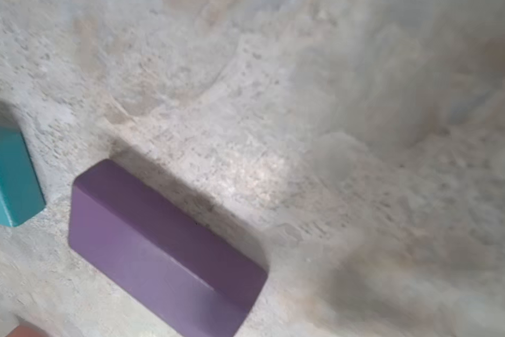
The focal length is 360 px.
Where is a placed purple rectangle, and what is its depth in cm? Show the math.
Position in the image: (185, 273)
Edges: (71, 194), (244, 318)
Apparent span = sqrt((244 - 71)**2 + (318 - 194)**2) = 213 px
Real span ~ 5.9 cm
Distance = focal length * real span / apparent span = 360 * 5.9 / 213 = 10.0 cm
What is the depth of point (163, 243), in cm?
9.8
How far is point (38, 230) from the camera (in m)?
0.158
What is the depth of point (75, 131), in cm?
11.8
